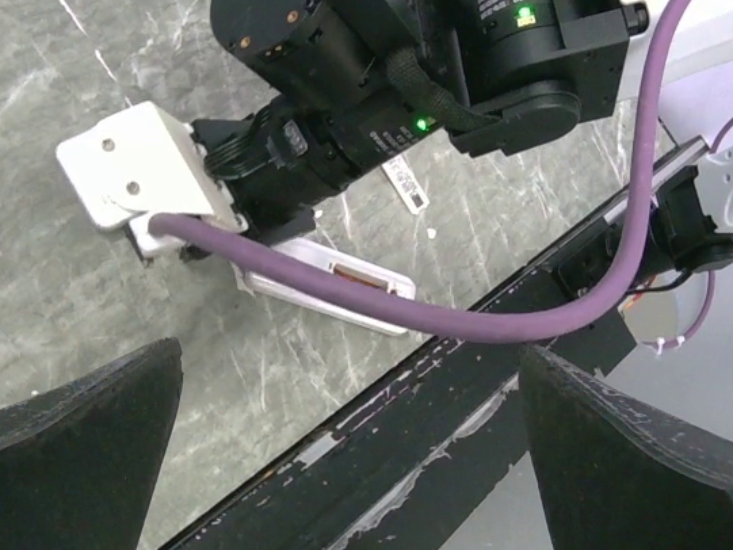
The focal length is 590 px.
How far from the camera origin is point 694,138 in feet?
2.571

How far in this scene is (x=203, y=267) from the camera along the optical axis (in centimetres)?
41.2

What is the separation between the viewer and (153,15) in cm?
45.8

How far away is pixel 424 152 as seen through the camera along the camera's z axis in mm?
541

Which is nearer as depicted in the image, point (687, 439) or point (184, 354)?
point (687, 439)

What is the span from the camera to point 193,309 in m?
0.399

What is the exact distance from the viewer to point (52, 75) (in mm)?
407

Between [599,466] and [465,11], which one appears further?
[465,11]

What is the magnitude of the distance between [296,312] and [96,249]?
5.55 inches

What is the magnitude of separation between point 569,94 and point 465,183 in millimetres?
313

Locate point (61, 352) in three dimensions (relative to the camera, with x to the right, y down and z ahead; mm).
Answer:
(-186, 48, 355)

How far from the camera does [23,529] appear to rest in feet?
0.274

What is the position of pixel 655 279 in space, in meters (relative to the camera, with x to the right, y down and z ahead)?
(0.305, 0.005, 0.613)

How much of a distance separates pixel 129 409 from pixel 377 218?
0.385 m

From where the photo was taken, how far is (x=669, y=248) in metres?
0.533

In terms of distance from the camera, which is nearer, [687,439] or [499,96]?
[687,439]

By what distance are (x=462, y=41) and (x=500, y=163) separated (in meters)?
0.342
